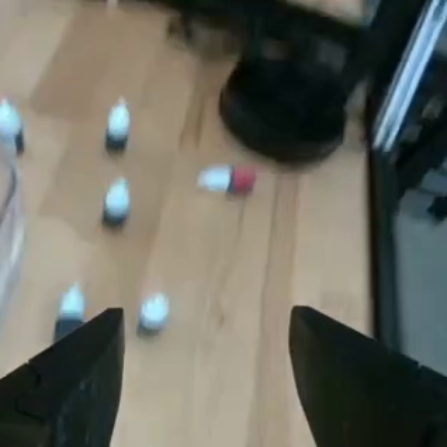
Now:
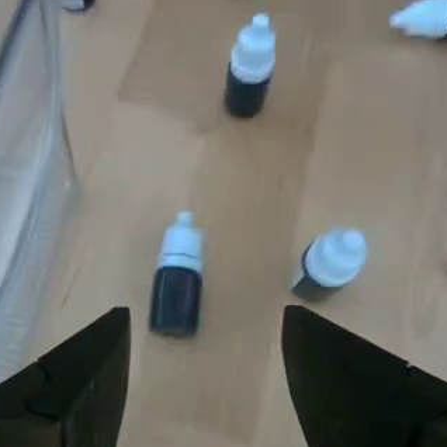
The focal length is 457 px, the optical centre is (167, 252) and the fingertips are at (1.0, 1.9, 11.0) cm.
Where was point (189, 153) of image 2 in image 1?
[79, 251]
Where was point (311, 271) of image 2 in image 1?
[142, 320]
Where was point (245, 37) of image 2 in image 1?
[112, 194]
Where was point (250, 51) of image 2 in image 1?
[116, 199]
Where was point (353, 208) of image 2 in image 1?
[171, 286]
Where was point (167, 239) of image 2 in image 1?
[64, 303]
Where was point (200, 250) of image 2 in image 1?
[83, 310]
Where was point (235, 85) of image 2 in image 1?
[107, 216]
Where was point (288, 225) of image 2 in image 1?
[135, 295]
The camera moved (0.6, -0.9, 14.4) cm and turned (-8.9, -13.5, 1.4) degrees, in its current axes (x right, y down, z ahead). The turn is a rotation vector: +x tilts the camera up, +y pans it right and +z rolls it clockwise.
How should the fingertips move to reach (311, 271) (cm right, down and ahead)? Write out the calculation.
Match in image 1: (142, 320)
Lens distortion: small
Without the rotation = (142, 320) rotated by (8.9, 13.5, -1.4) degrees = (251, 248)
Parallax in x = 251 − 311 = -60 px
Pixels from centre = 251 − 167 = 84 px
Depth = (focal length × move right − pixels from centre × move ahead) ÷ parallax = (457 × 0.6 − 84 × 14.4) ÷ (-60) = (274.2 − 1209.6) ÷ (-60) = -935.4 ÷ (-60) = 15.6 cm
Right of the camera = (x − centre x) × depth ÷ focal length = (311 − 167) × 15.6 ÷ 457 = 4.9 cm
Down from the camera = (y − centre y) × depth ÷ focal length = (271 − 252) × 15.6 ÷ 457 = 0.6 cm
From the fingertips = (right, down, depth) − fingertips = (4.9, 0.6, 15.6) − (1.0, 1.9, 11.0) = (3.9, -1.3, 4.6) cm
Between the fingers? no
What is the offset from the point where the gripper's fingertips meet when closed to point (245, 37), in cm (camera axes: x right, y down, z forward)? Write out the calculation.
Match in image 1: (112, 194)
Lens distortion: small
Without the rotation = (112, 194) rotated by (8.9, 13.5, -1.4) degrees = (218, 120)
Parallax in y = 120 − 37 = 83 px
Pixels from centre = 120 − 252 = -132 px
Depth = (focal length × move down − pixels from centre × move ahead) ÷ parallax = (457 × (-0.9) − (-132) × 14.4) ÷ 83 = (-411.3 − (-1900.8)) ÷ 83 = 1489.5 ÷ 83 = 17.9 cm
Right of the camera = (x − centre x) × depth ÷ focal length = (245 − 167) × 17.9 ÷ 457 = 3.1 cm
Down from the camera = (y − centre y) × depth ÷ focal length = (37 − 252) × 17.9 ÷ 457 = -8.4 cm
From the fingertips = (right, down, depth) − fingertips = (3.1, -8.4, 17.9) − (1.0, 1.9, 11.0) = (2.1, -10.3, 6.9) cm
Between the fingers? no
